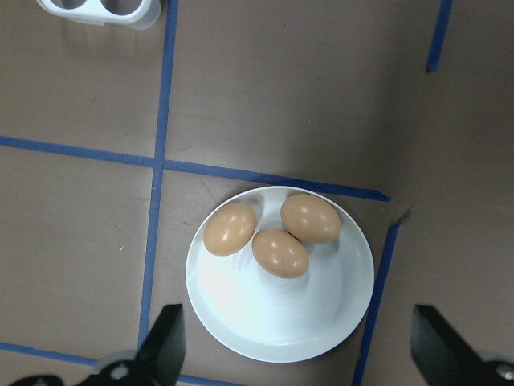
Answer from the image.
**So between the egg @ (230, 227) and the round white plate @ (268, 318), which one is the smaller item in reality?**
The egg

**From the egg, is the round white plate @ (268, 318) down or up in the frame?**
Down

